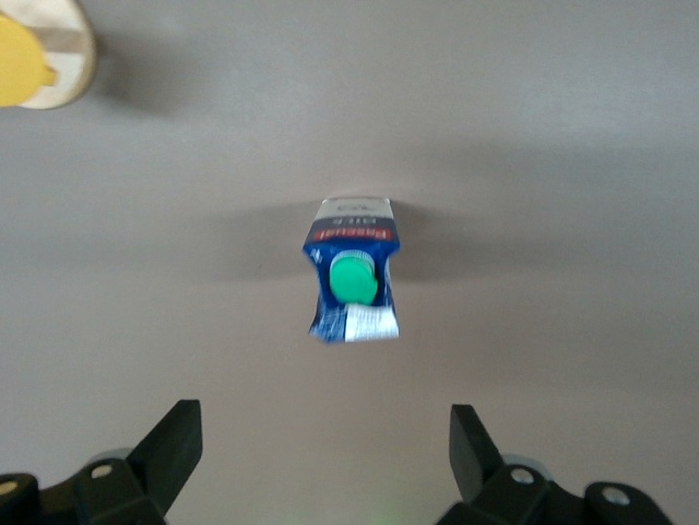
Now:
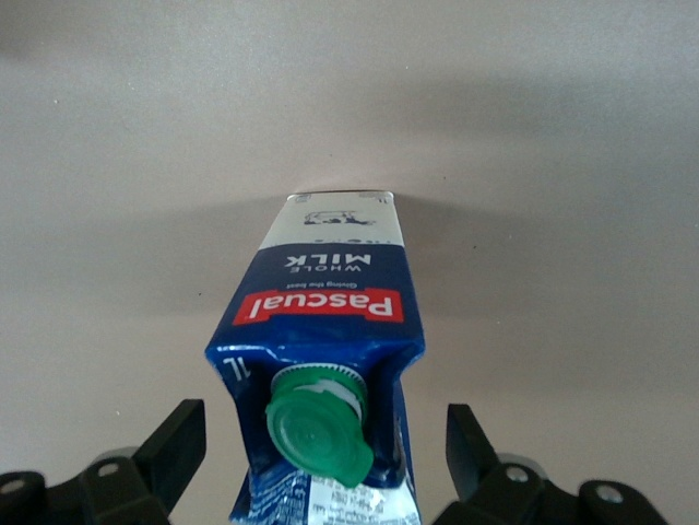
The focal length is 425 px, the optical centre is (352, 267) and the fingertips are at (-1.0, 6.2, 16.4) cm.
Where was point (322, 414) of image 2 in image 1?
[355, 270]
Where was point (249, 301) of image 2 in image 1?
[318, 232]
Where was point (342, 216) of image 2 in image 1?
[359, 206]
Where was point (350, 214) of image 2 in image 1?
[363, 206]
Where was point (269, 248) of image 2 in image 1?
[321, 219]
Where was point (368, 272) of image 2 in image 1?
[374, 224]
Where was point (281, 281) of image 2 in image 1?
[332, 227]
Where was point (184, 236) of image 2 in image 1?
[253, 226]
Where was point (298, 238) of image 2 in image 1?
[336, 214]
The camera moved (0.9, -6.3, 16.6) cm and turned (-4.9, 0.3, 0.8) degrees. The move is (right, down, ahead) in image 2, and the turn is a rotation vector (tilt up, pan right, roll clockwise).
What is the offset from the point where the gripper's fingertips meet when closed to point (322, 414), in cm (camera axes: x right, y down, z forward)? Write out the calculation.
Match in image 1: (355, 270)
Lens distortion: small
With the camera's turn undone = (355, 270) rotated by (4.9, -0.3, -0.8) degrees = (353, 234)
Parallax in y = 234 - 414 = -180 px
Pixels from centre = 234 - 267 = -33 px
Depth = (focal length × move down - pixels from centre × move ahead) / parallax = (425 × (-6.3) - (-33) × 16.6) / (-180) = (-2677.5 - (-547.8)) / (-180) = -2129.7 / (-180) = 11.8 cm
Right of the camera = (x - centre x) × depth / focal length = (322 - 352) × 11.8 / 425 = -0.8 cm
Down from the camera = (y - centre y) × depth / focal length = (414 - 267) × 11.8 / 425 = 4.1 cm
Offset = (right, down, depth) - fingertips = (-0.8, 4.1, 11.8) - (-1.0, 6.2, 16.4) = (0.2, -2.1, -4.6) cm
If I closed now, would that point be between the fingertips? no
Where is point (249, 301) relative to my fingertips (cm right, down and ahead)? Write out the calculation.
Match in image 1: (318, 232)
Lens distortion: small
With the camera's turn undone = (318, 232) rotated by (4.9, -0.3, -0.8) degrees = (315, 196)
Parallax in y = 196 - 301 = -105 px
Pixels from centre = 196 - 267 = -71 px
Depth = (focal length × move down - pixels from centre × move ahead) / parallax = (425 × (-6.3) - (-71) × 16.6) / (-105) = (-2677.5 - (-1178.6)) / (-105) = -1498.9 / (-105) = 14.3 cm
Right of the camera = (x - centre x) × depth / focal length = (249 - 352) × 14.3 / 425 = -3.5 cm
Down from the camera = (y - centre y) × depth / focal length = (301 - 267) × 14.3 / 425 = 1.1 cm
Offset = (right, down, depth) - fingertips = (-3.5, 1.1, 14.3) - (-1.0, 6.2, 16.4) = (-2.5, -5.1, -2.1) cm
If I closed now, would that point be between the fingertips? no
